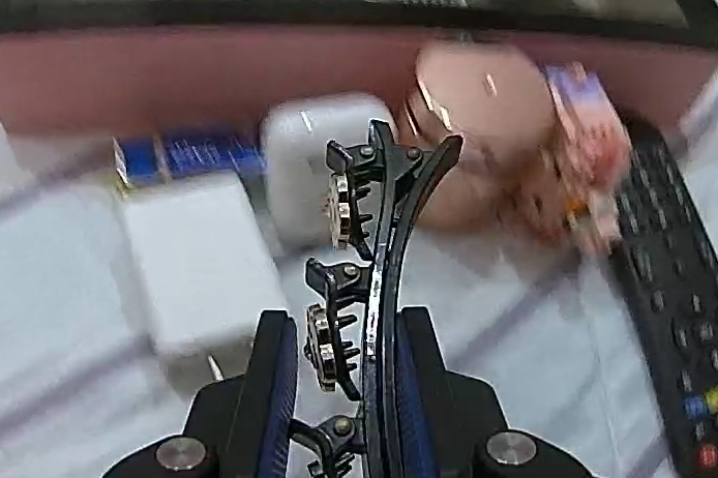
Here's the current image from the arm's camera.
Operator: If the photo were flipped upside down, which of the blue flat packet at <187, 158> or the white charger at <203, 272> would end up nearer the top edge?
Robot: the white charger
Operator: Which side should I shove the blue flat packet at <187, 158> from, left or right, so it slides out of the frame across the closer side edge?
Robot: right
